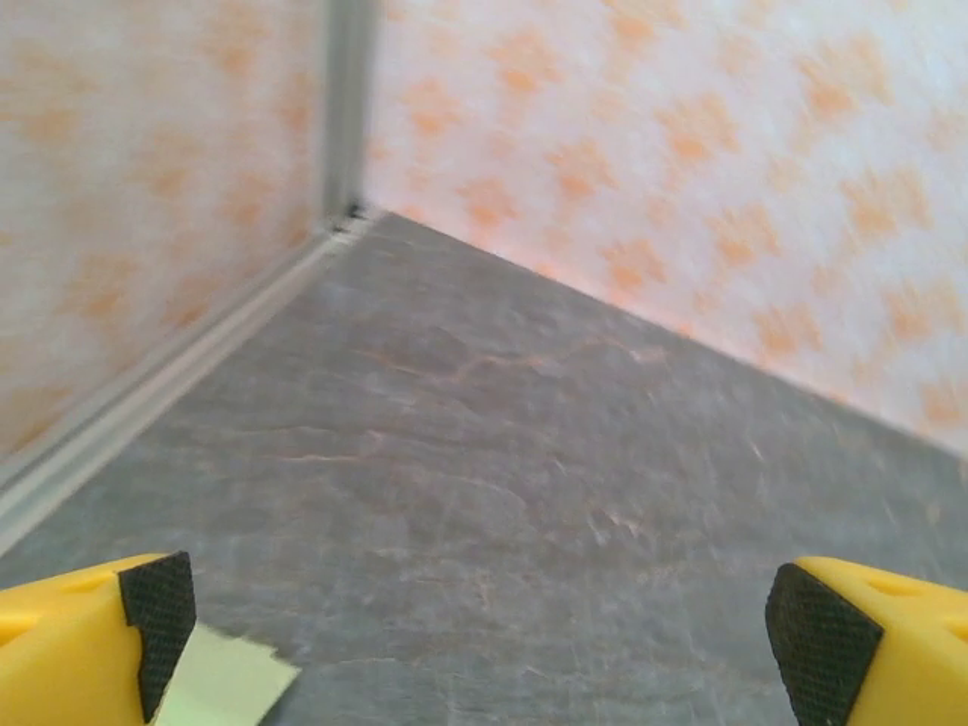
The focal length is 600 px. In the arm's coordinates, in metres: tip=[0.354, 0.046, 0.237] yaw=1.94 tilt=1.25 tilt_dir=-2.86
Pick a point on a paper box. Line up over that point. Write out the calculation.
Paper box: at (227, 688)
Spot straight below the gripper: below the picture
Error right in the picture: about -0.066 m
Error up in the picture: about 0.044 m
Picture right, in the arm's axes = (cos(yaw), sin(yaw)) = (cos(1.94), sin(1.94)) = (-0.361, 0.933)
Picture up, in the arm's axes = (-sin(yaw), cos(yaw)) = (-0.933, -0.361)
Move = error right * picture right + error up * picture up = -0.066 * (-0.361, 0.933) + 0.044 * (-0.933, -0.361) = (-0.017, -0.077) m
New position = tip + move = (0.354, 0.046) + (-0.017, -0.077) = (0.337, -0.031) m
Length of the move = sqrt((-0.017)^2 + (-0.077)^2) = 0.079 m
Lined up before the move (within 0.02 m)? 0.079 >= 0.02, so no
